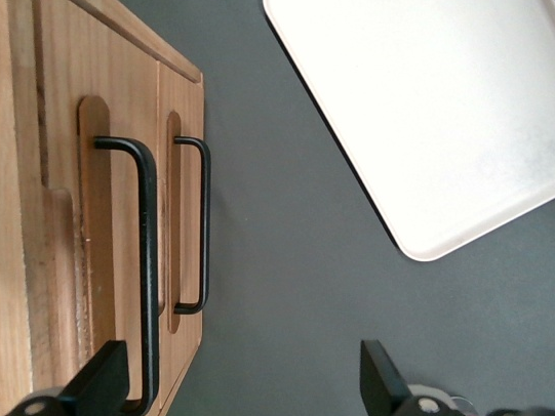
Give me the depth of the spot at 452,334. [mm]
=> 507 millimeters.
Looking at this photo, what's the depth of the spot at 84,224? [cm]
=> 20.4 centimeters.
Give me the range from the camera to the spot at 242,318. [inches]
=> 20.4 inches.
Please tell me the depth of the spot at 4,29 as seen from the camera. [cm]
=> 14.7 centimeters.
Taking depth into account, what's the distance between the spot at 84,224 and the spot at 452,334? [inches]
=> 18.5 inches.
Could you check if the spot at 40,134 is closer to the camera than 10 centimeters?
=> No.
